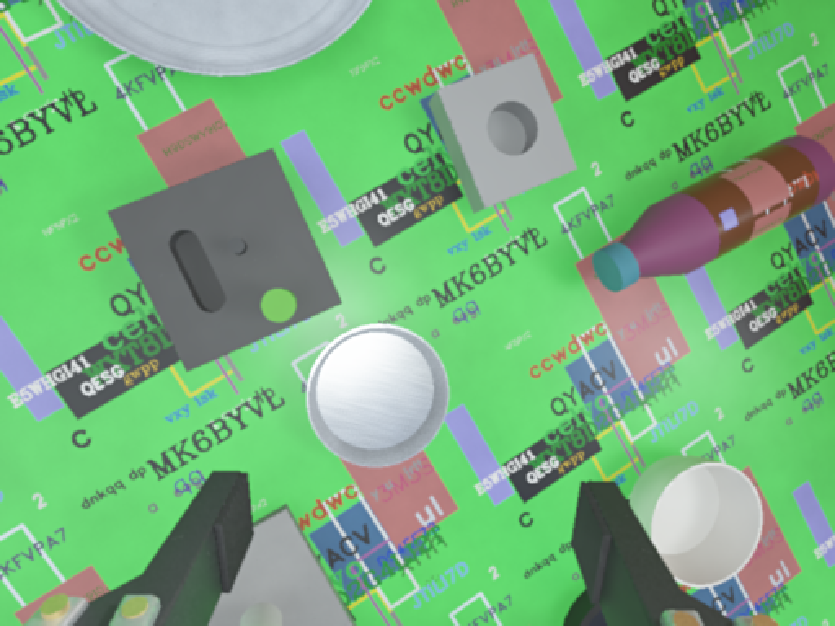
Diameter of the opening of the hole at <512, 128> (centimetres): 3.3 cm
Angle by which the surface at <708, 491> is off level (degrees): 2°
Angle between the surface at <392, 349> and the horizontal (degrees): 0°
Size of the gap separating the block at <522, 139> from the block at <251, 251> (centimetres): 10.3 cm
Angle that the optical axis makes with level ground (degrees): 78°
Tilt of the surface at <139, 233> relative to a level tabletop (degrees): 0°
